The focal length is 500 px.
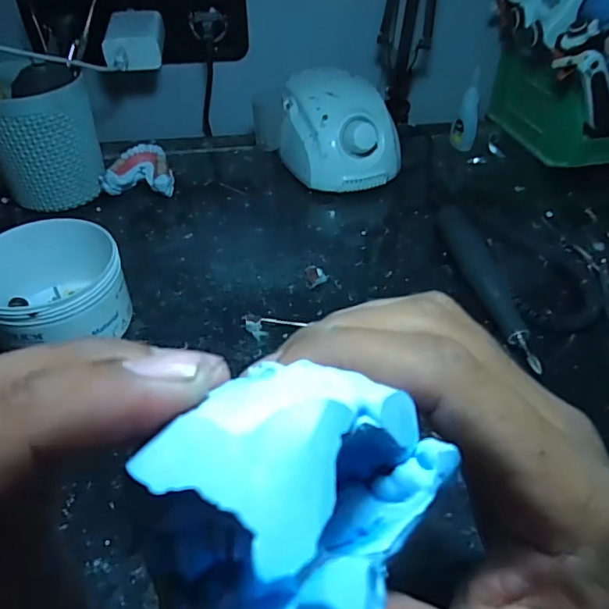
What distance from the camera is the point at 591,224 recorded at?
473 millimetres

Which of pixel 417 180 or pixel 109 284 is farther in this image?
pixel 417 180

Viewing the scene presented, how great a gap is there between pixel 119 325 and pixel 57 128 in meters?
0.195

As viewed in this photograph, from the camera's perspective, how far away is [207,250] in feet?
1.426

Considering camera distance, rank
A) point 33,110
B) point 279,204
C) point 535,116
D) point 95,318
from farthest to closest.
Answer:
point 535,116
point 279,204
point 33,110
point 95,318

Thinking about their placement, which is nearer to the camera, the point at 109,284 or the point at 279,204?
the point at 109,284

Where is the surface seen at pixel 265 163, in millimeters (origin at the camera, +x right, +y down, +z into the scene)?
(-42, -154, 547)

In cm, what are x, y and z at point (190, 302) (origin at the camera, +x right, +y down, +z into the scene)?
(-8.8, -0.2, 38.9)

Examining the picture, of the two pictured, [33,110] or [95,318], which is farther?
[33,110]

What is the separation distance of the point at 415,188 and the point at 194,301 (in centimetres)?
26.7

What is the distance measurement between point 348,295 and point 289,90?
247 mm

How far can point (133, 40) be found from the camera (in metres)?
0.466

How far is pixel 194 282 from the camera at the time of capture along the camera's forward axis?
15.90 inches

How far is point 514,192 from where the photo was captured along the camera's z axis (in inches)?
20.54

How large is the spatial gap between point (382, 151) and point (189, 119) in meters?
0.253

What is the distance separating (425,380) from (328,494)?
0.046 metres

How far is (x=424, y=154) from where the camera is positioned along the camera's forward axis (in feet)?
1.823

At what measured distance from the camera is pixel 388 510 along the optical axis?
3.90 inches

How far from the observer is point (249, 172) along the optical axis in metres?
0.533

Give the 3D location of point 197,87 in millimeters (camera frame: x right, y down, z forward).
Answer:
(-126, -254, 589)

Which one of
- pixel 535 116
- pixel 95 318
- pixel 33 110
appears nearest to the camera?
pixel 95 318

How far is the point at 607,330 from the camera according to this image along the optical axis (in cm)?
36.7

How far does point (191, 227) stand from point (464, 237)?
9.47 inches
